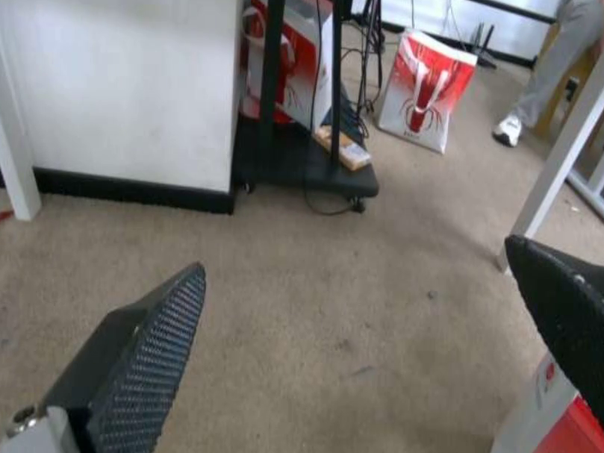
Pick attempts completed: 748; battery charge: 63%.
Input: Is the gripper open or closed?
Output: It is open.
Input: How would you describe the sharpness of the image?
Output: Somewhat soft and slightly blurry.
Input: what is distance of the point at 596,100 to the camera
Use cm. No need to be exact.
Output: 77
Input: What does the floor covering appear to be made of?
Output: The floor appears to be covered in a carpet-like textile.
Input: Say the depth of the bag at 554,433. Use cm. No need to be exact.
Output: 40
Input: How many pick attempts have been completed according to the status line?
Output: 748 pick attempts.
Input: From the camera, how far is the point at 184,111? Use cm. No need to be exact.
Output: 84
